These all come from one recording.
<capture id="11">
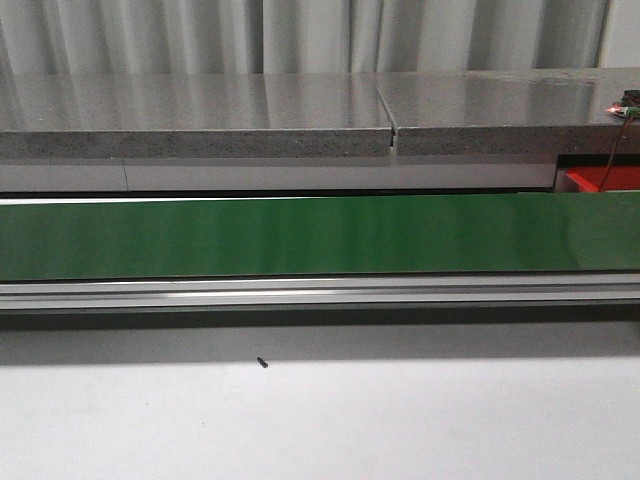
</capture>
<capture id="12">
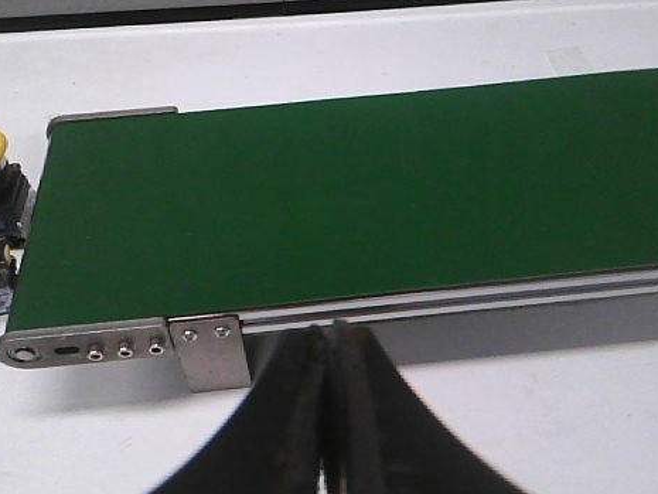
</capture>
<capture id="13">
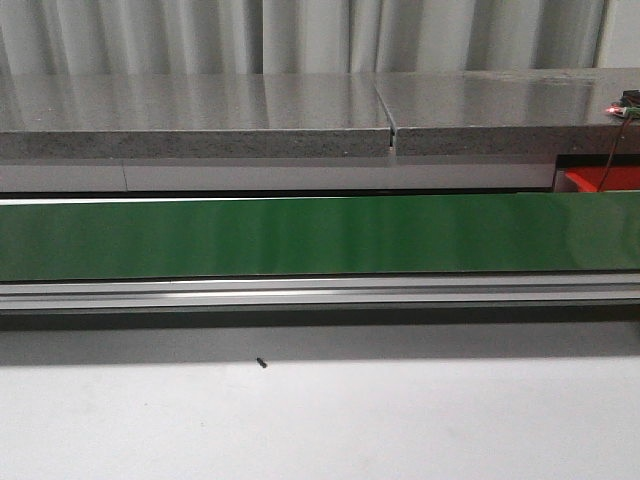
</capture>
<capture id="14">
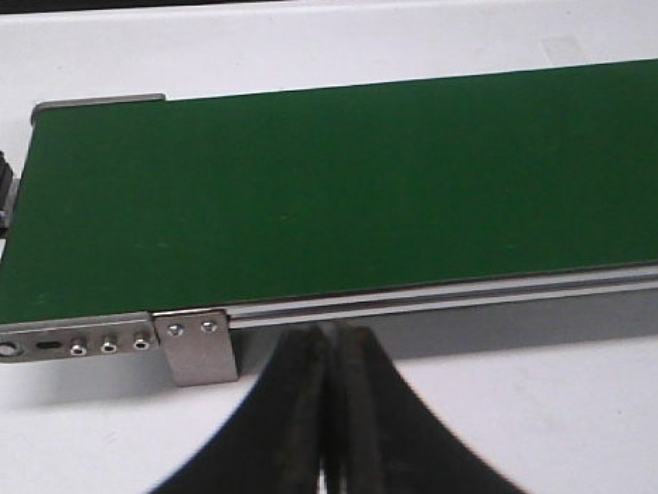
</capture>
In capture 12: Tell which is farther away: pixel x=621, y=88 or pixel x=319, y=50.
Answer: pixel x=319, y=50
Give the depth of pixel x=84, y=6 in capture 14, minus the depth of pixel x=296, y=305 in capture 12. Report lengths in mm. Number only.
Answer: 256
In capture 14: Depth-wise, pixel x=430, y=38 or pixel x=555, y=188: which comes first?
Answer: pixel x=555, y=188
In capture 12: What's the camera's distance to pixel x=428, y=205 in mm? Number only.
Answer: 374
